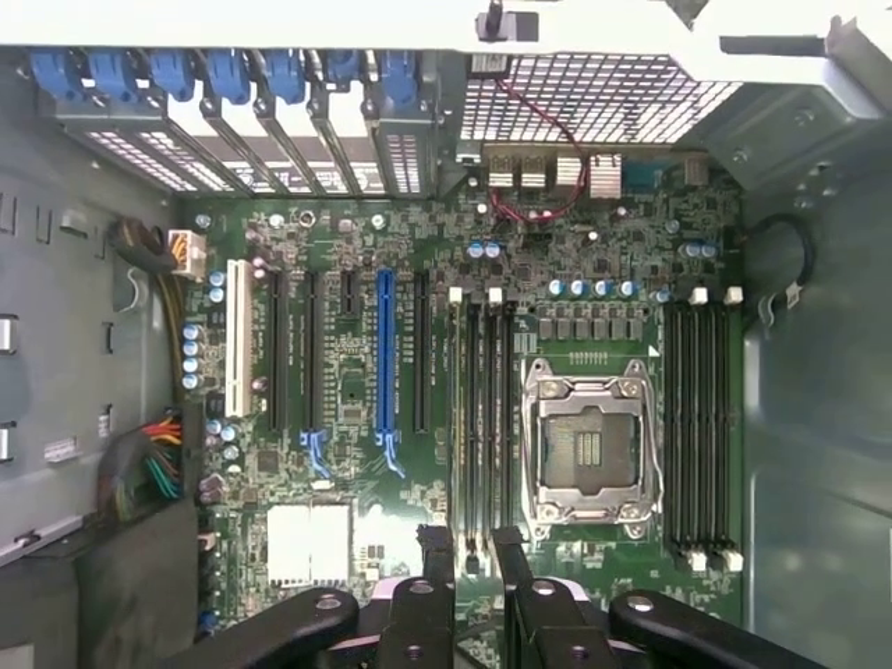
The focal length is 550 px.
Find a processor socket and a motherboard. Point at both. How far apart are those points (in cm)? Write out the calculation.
Processor socket: at (590, 467), depth ~ 31.9 cm
Motherboard: at (404, 365), depth ~ 32.1 cm
Difference across the image ~ 12.3 cm
Depth difference = 32.1 - 31.9 = 0.2 cm
Straight-line distance = sqrt(difference across the image**2 + depth difference**2) = sqrt(12.3**2 + 0.2**2) = 12.3 cm
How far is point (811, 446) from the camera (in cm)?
27.0
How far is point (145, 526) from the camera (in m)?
0.243
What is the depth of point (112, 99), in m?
0.209
